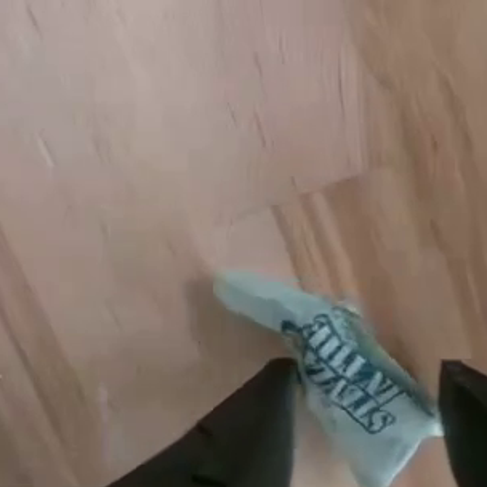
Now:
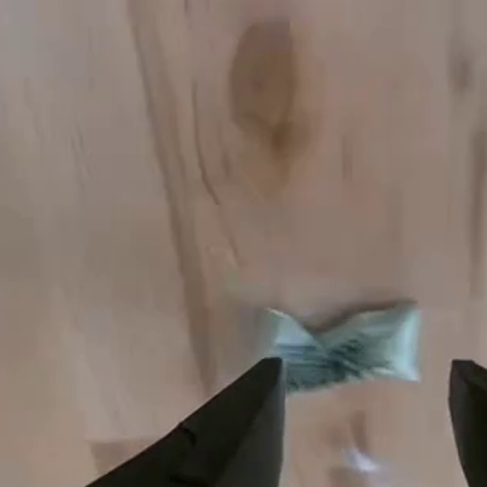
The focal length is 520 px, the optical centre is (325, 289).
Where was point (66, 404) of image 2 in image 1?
out of view
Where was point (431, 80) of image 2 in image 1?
out of view
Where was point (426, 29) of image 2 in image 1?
out of view
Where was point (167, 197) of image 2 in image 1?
out of view
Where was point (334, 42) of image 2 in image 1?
out of view
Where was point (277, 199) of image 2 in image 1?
out of view
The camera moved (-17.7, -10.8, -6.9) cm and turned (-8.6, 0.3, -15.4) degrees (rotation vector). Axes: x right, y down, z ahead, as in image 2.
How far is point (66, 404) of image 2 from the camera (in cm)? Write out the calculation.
Same point in image 1: out of view, so can't triangulate
Estimated depth ≈ 15.5 cm
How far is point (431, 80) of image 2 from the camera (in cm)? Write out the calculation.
Same point in image 1: out of view, so can't triangulate
Estimated depth ≈ 12.9 cm
